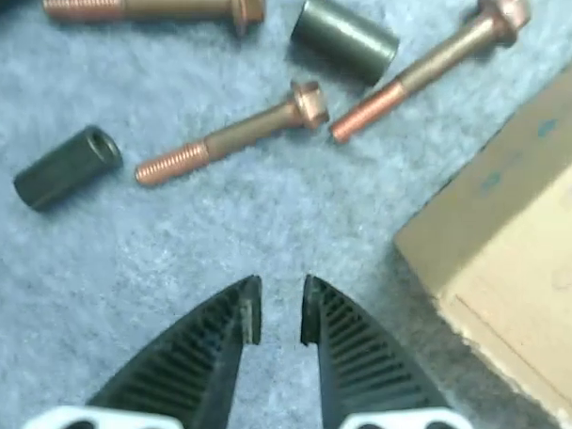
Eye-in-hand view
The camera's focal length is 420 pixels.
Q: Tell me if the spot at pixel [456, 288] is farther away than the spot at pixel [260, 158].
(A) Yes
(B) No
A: (B) No
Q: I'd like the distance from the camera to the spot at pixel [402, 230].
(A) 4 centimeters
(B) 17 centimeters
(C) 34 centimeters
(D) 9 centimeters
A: (B) 17 centimeters
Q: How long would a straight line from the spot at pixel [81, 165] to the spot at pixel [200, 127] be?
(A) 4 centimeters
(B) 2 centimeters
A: (A) 4 centimeters
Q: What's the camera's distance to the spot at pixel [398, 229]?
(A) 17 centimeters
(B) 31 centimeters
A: (A) 17 centimeters
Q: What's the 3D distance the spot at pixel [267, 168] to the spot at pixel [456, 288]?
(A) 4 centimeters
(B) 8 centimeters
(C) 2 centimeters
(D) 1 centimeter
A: (B) 8 centimeters
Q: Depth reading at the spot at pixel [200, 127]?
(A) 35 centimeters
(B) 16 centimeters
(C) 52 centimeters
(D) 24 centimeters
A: (B) 16 centimeters
